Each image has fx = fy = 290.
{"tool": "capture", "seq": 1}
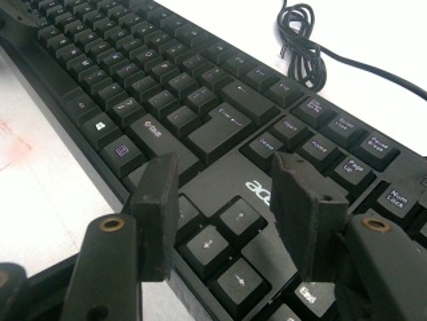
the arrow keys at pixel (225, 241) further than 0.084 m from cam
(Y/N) Y
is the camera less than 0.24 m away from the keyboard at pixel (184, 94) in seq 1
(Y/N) Y
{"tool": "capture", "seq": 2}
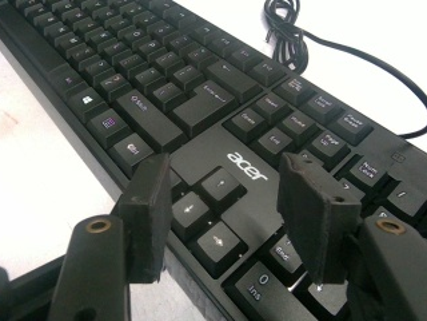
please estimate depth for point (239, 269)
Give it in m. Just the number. 0.117
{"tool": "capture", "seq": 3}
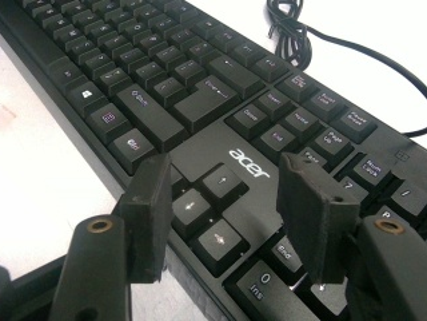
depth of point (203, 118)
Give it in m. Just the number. 0.153
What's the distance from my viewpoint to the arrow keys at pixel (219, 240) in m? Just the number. 0.117
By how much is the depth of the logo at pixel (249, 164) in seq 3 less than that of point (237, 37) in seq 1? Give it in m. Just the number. 0.112
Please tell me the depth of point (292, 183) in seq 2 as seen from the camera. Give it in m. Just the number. 0.088
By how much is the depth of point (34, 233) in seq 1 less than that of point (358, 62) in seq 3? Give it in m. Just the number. 0.082
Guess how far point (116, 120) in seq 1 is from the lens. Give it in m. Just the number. 0.167
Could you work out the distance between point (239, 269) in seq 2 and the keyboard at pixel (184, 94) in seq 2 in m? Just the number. 0.102
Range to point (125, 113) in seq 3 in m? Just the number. 0.158
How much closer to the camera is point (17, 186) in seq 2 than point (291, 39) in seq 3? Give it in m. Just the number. 0.072
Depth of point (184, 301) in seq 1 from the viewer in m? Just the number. 0.123
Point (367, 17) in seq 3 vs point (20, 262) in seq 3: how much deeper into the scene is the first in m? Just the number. 0.143
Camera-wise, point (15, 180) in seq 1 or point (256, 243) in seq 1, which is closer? point (256, 243) in seq 1
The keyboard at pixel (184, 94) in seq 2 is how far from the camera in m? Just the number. 0.170
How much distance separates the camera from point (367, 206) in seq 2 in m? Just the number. 0.135
